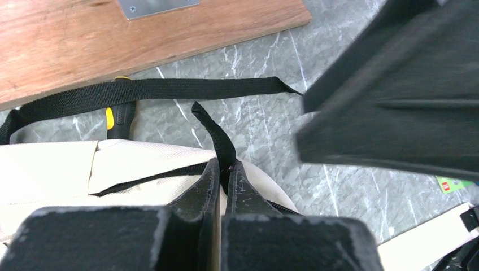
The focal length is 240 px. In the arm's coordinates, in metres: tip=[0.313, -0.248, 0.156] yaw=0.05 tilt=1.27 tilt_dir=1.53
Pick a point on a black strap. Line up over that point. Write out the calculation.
Black strap: pixel (152, 90)
Spot straight below the gripper: (199, 195)
Error right in the image ≈ -0.063 m
Error up in the image ≈ 0.106 m
Image right, in the arm's axes = (cos(yaw), sin(yaw)) = (cos(0.05), sin(0.05)) = (0.999, 0.050)
Image up, in the arm's axes = (-sin(yaw), cos(yaw)) = (-0.050, 0.999)
Move = error right * image right + error up * image up = -0.063 * (0.999, 0.050) + 0.106 * (-0.050, 0.999) = (-0.068, 0.103) m
Goal = tip + move = (0.313, -0.248) + (-0.068, 0.103) = (0.245, -0.145) m
Length of the move = sqrt((-0.068)^2 + 0.103^2) = 0.123 m
Lined up to begin with (within 0.02 m)? 0.123 >= 0.02, so no
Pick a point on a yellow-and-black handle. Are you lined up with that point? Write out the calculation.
Yellow-and-black handle: pixel (117, 118)
Spot straight below the gripper: (199, 195)
Error right in the image ≈ -0.094 m
Error up in the image ≈ 0.071 m
Image right, in the arm's axes = (cos(yaw), sin(yaw)) = (cos(0.05), sin(0.05)) = (0.999, 0.050)
Image up, in the arm's axes = (-sin(yaw), cos(yaw)) = (-0.050, 0.999)
Move = error right * image right + error up * image up = -0.094 * (0.999, 0.050) + 0.071 * (-0.050, 0.999) = (-0.097, 0.066) m
Goal = tip + move = (0.313, -0.248) + (-0.097, 0.066) = (0.216, -0.182) m
Length of the move = sqrt((-0.097)^2 + 0.066^2) = 0.117 m
Lined up (within 0.02 m)? 0.117 >= 0.02, so no
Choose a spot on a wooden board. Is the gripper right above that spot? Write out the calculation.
Wooden board: pixel (112, 39)
Spot straight below the gripper: (199, 195)
Error right in the image ≈ -0.118 m
Error up in the image ≈ 0.174 m
Image right, in the arm's axes = (cos(yaw), sin(yaw)) = (cos(0.05), sin(0.05)) = (0.999, 0.050)
Image up, in the arm's axes = (-sin(yaw), cos(yaw)) = (-0.050, 0.999)
Move = error right * image right + error up * image up = -0.118 * (0.999, 0.050) + 0.174 * (-0.050, 0.999) = (-0.127, 0.168) m
Goal = tip + move = (0.313, -0.248) + (-0.127, 0.168) = (0.186, -0.080) m
Length of the move = sqrt((-0.127)^2 + 0.168^2) = 0.211 m
Lined up (within 0.02 m)? 0.211 >= 0.02, so no
